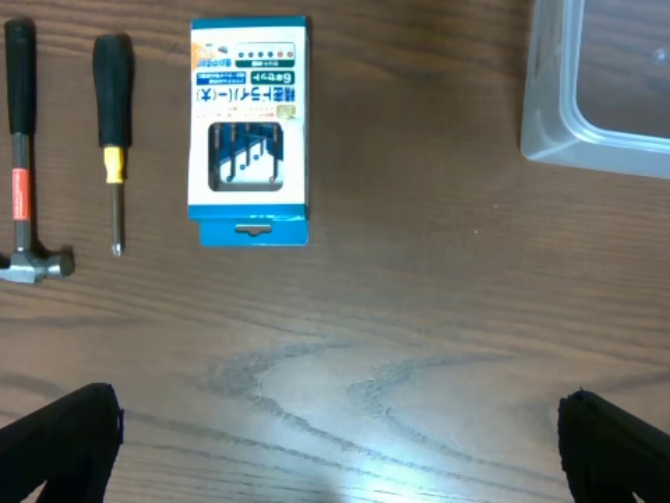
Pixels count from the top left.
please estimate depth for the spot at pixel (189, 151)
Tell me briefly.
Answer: That's 31.9 cm.
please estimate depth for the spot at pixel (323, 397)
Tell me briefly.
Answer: That's 30.9 cm.
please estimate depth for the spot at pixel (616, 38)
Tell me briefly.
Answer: That's 30.1 cm.
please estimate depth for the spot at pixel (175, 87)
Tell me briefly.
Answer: That's 32.1 cm.
